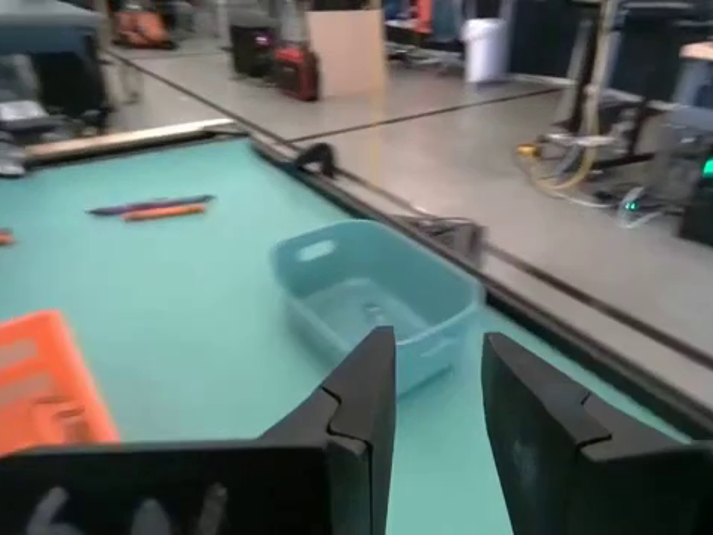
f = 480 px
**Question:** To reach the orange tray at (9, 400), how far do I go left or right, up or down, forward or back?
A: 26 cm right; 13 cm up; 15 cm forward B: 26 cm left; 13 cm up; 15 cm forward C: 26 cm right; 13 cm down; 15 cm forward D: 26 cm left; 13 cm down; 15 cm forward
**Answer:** D

